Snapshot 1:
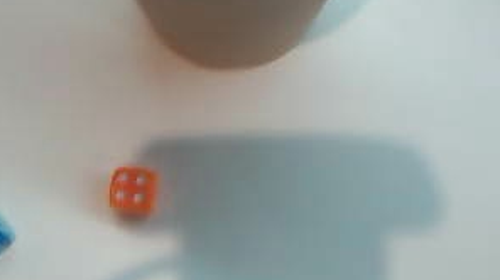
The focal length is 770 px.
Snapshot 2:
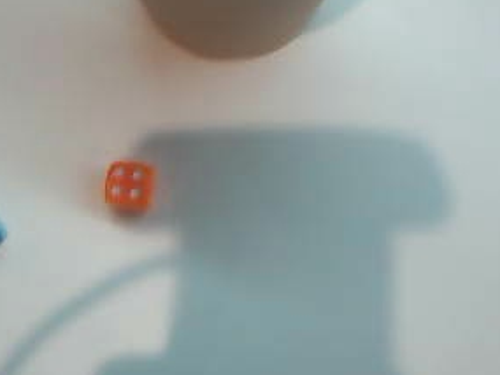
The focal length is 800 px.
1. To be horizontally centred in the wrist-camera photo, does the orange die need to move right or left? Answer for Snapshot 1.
right
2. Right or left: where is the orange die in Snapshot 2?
left
